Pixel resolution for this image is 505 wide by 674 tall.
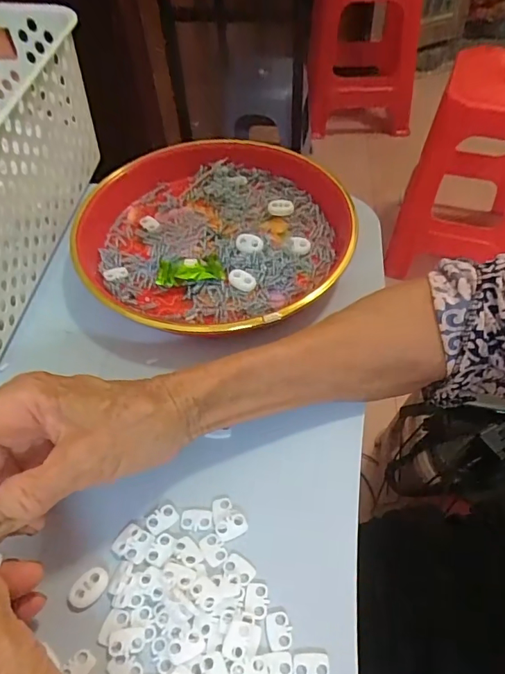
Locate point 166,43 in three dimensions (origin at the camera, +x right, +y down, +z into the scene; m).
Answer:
(-0.303, -1.039, 1.905)

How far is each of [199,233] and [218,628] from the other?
1.023ft

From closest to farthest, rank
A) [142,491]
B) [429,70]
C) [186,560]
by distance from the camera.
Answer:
1. [186,560]
2. [142,491]
3. [429,70]

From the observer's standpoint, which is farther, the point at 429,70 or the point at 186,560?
the point at 429,70

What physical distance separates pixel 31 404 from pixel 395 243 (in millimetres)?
1333

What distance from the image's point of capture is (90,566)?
0.809 feet

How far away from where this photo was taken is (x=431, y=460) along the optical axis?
68.7 cm

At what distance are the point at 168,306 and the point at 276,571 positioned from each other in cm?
21.3

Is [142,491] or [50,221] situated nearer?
[142,491]

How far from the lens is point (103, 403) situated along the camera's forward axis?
0.757ft

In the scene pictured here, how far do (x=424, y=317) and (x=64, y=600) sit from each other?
26.3 cm

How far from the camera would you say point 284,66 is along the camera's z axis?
71.11 inches

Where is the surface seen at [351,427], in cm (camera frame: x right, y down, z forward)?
(6.5, 6.1, 29.7)

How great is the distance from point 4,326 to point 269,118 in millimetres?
1786

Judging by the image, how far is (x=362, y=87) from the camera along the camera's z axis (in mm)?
2115

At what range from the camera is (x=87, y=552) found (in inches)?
9.91

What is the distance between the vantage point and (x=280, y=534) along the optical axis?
253 millimetres

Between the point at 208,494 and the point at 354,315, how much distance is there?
5.59 inches

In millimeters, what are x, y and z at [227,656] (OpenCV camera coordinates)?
(-13, 159, 209)

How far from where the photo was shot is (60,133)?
42.2 cm

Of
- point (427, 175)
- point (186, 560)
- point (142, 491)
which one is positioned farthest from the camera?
point (427, 175)

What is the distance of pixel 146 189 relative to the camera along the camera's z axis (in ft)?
1.521

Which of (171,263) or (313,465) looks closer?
(313,465)
